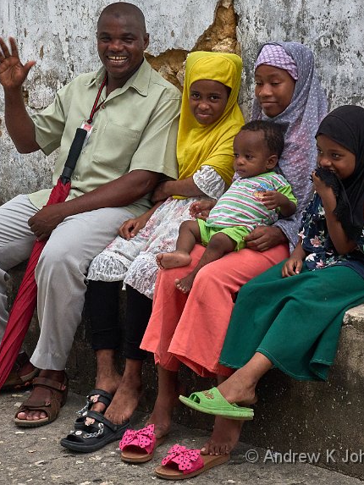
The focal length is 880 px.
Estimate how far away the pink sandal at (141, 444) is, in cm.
337.9
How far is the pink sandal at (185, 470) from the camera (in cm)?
322.7
